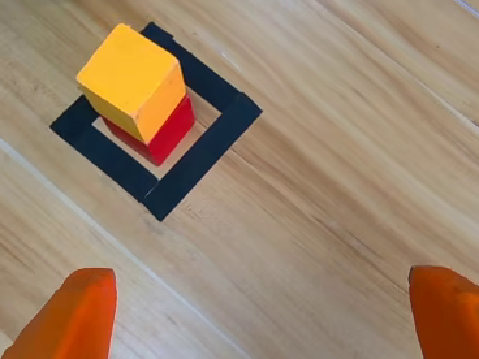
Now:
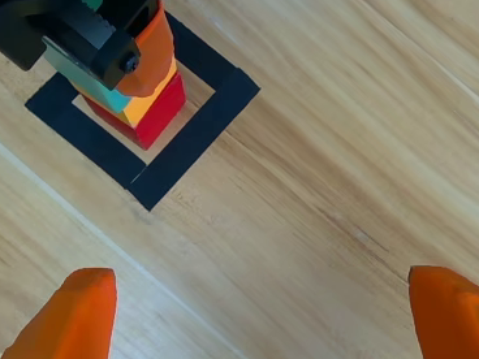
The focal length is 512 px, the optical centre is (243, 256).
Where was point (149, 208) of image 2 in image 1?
[160, 219]
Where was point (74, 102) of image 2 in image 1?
[94, 123]
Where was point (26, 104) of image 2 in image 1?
[51, 126]
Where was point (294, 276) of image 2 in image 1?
[294, 281]
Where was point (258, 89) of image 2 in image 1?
[260, 111]
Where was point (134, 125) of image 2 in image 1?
[148, 143]
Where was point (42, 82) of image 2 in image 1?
[65, 106]
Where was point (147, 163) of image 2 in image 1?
[159, 178]
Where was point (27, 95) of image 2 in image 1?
[52, 118]
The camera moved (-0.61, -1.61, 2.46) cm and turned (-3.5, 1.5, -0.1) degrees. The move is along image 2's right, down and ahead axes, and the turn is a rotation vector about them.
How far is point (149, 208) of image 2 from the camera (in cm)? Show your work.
Same point in image 1: (160, 219)
Lens distortion: small
Corrected for the turn = (160, 219) rotated by (3.5, -1.5, 0.1) degrees = (146, 187)
Shift in y = 187 - 208 = -21 px
Pixels from centre = 187 - 256 = -69 px
Depth = (focal length * move down - pixels from centre * move ahead) / shift = (512 * (-1.61) - (-69) * 2.46) / (-21) = (-824.32 - (-169.74)) / (-21) = -654.58 / (-21) = 31.2 cm
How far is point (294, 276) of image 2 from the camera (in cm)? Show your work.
Same point in image 1: (294, 281)
Lens distortion: small
Corrected for the turn = (294, 281) rotated by (3.5, -1.5, 0.1) degrees = (280, 250)
Shift in y = 250 - 276 = -26 px
Pixels from centre = 250 - 256 = -6 px
Depth = (focal length * move down - pixels from centre * move ahead) / shift = (512 * (-1.61) - (-6) * 2.46) / (-26) = (-824.32 - (-14.76)) / (-26) = -809.56 / (-26) = 31.1 cm
